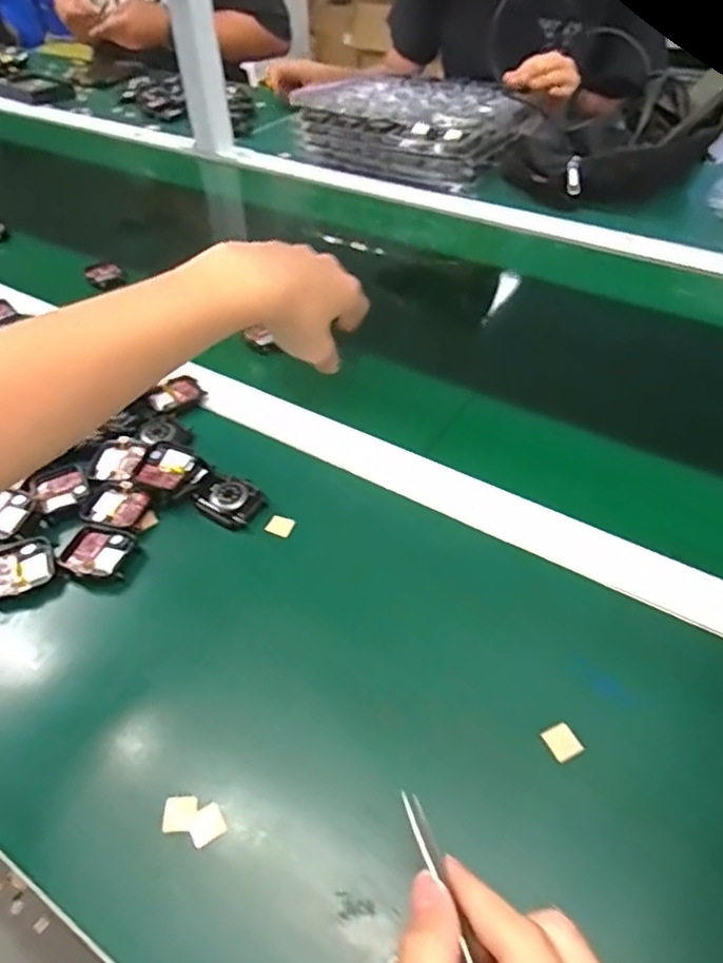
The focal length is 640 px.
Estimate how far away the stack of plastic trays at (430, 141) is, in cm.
91.8
